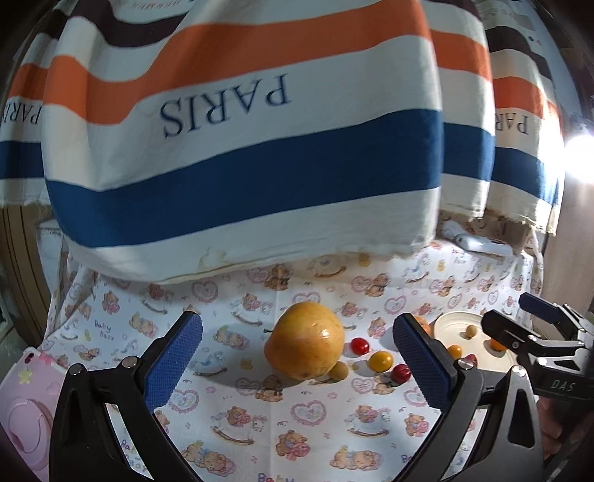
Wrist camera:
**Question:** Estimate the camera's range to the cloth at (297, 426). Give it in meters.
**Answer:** Around 0.169 meters.

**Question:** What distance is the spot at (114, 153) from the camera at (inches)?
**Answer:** Roughly 6.2 inches from the viewpoint.

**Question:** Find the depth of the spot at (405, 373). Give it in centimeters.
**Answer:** Somewhere near 21.9 centimeters.

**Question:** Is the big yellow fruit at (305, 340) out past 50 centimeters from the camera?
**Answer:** no

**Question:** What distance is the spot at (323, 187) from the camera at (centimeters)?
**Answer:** That's 18.5 centimeters.

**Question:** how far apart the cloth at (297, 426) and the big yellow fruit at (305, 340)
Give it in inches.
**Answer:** It comes to 3.6 inches.

